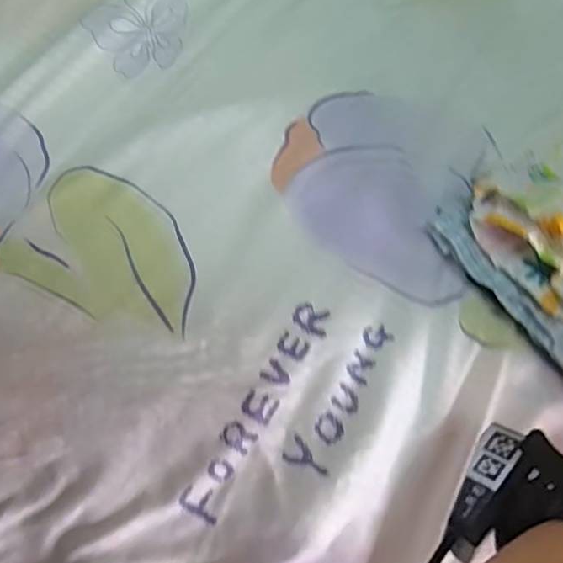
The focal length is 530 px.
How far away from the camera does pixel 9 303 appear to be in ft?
1.29

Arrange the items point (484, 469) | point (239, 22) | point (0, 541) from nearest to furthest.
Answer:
point (484, 469) → point (0, 541) → point (239, 22)

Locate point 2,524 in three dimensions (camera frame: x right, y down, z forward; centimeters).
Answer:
(-19.2, 16.3, 37.3)

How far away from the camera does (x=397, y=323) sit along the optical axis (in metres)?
0.42

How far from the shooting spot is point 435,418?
42.7 cm

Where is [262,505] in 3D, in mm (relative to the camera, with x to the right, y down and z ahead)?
(-16, 150, 396)

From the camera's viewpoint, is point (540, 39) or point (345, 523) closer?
point (345, 523)

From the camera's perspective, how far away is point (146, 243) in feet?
1.31

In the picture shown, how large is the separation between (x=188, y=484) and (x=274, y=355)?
105 mm

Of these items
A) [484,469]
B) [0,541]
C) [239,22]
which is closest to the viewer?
[484,469]

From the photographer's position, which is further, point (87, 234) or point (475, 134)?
point (475, 134)

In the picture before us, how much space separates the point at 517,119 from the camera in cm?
44.8

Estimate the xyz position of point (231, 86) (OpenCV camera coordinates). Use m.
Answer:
(-0.042, -0.162, 0.415)

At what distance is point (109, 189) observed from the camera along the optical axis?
1.320 ft

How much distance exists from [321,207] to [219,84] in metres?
0.13

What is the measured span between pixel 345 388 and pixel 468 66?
0.28 m

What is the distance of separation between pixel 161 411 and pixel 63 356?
0.08 meters

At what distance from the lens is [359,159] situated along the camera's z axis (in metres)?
0.42

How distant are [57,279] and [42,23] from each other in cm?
22.1

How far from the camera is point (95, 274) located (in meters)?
0.40

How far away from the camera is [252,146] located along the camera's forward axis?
16.28 inches

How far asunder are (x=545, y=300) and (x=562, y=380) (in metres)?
0.08
